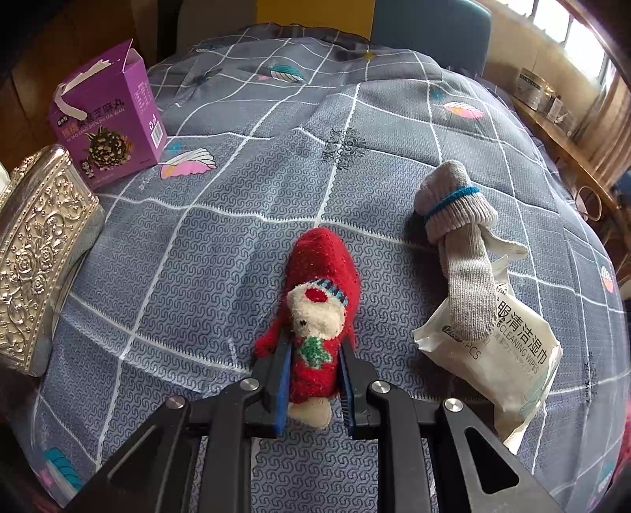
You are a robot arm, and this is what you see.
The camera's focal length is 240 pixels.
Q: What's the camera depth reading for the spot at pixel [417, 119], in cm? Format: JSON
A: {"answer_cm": 24.9}
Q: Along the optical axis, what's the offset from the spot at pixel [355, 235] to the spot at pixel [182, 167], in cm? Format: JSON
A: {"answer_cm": 3.0}
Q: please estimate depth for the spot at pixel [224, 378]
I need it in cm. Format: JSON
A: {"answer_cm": 11.8}
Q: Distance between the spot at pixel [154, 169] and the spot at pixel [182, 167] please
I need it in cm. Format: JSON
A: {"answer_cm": 3.8}
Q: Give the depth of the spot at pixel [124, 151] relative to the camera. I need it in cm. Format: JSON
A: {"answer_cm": 16.6}
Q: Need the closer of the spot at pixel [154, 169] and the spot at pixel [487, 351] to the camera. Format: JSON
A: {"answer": "spot at pixel [487, 351]"}
